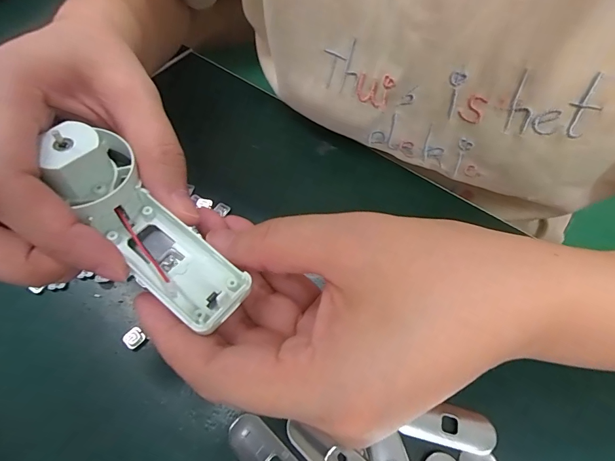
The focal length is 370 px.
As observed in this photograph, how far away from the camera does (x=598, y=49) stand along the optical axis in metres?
0.157

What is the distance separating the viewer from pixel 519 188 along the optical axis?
8.86 inches

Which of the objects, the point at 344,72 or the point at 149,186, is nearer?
the point at 149,186

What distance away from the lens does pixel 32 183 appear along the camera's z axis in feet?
0.359

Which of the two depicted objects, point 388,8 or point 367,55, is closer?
point 388,8

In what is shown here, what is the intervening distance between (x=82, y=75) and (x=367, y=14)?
0.487ft

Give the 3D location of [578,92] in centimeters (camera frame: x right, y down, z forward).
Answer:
(12.6, -6.4, 17.1)

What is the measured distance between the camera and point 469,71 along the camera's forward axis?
19.6 cm

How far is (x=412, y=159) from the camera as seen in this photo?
25.8 cm

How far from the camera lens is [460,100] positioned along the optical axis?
0.676 feet

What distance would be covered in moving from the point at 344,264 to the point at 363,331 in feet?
0.068

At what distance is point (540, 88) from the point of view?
0.175 metres

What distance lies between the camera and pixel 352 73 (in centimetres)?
22.7

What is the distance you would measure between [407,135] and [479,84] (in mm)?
57

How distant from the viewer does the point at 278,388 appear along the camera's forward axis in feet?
0.318

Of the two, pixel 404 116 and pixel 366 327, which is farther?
pixel 404 116

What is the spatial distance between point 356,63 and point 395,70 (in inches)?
1.11

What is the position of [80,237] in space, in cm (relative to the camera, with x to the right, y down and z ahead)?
(-7.0, 0.2, 11.5)

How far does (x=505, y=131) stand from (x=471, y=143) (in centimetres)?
2.2

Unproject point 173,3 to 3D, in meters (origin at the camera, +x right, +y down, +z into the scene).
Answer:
(-0.104, -0.176, 0.286)

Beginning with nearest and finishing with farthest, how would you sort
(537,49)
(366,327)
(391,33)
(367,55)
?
1. (366,327)
2. (537,49)
3. (391,33)
4. (367,55)

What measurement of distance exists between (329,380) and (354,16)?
19.6 cm

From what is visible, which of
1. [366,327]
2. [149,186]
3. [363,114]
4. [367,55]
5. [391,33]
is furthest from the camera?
[363,114]
